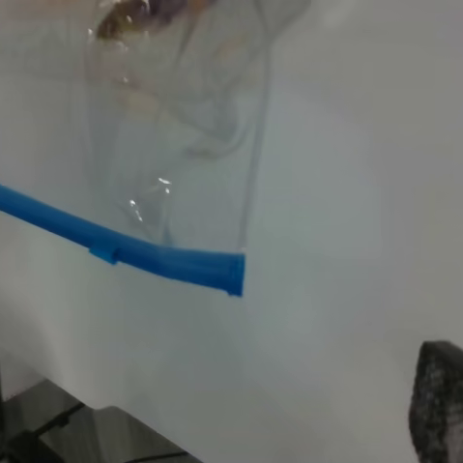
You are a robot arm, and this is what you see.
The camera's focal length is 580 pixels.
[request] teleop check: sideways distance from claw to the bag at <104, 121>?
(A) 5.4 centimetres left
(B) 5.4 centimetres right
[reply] A
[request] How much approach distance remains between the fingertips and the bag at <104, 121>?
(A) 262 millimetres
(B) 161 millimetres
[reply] A
